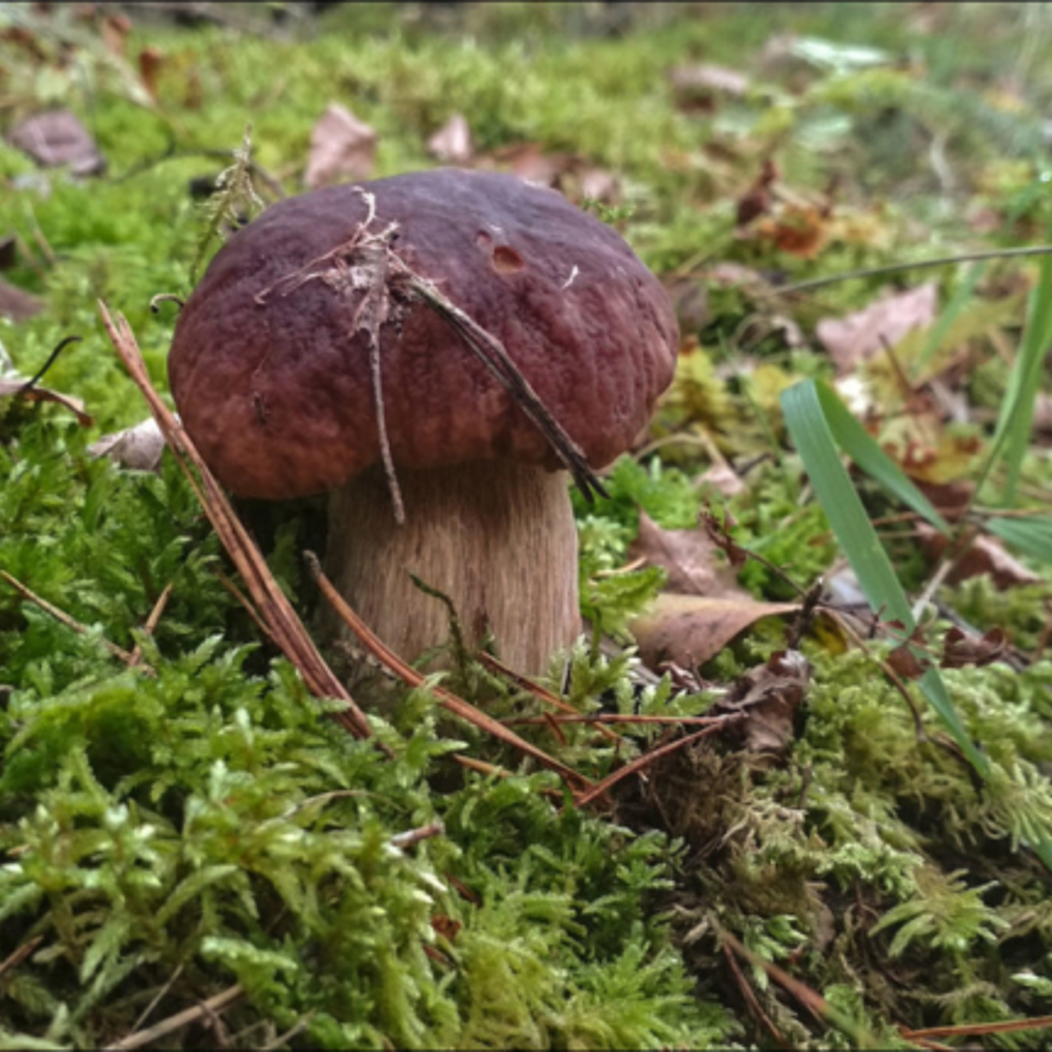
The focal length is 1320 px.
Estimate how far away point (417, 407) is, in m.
0.190
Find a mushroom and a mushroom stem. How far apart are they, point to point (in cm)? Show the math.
Mushroom: pixel (417, 385), depth ≈ 19.0 cm
Mushroom stem: pixel (461, 559), depth ≈ 22.3 cm
Gap across the image ≈ 2.7 cm
Depth gap = 22.3 - 19.0 = 3.3 cm
Total distance = √(gap across the image² + depth gap²) = √(2.7² + 3.3²) = 4.3 cm
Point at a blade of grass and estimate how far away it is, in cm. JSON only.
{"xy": [894, 595], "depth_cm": 23.9}
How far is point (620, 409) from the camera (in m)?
0.199
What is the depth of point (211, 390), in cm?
19.8
